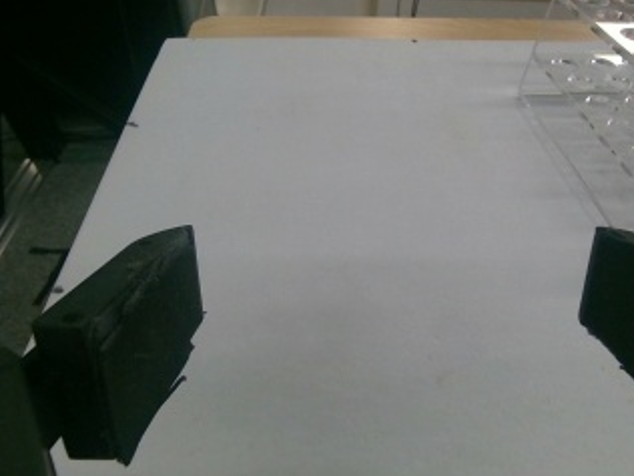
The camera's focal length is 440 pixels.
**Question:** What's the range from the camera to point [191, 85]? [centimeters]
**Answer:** 30.7 centimeters, roughly.

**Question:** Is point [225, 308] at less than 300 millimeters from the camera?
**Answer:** yep

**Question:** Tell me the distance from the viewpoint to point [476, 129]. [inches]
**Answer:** About 10.7 inches.

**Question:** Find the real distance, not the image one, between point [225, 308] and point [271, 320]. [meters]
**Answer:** About 0.020 meters apart.

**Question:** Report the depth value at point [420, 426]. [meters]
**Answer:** Looks like 0.147 meters.

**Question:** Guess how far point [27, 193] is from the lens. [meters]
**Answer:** The depth is 1.304 meters.

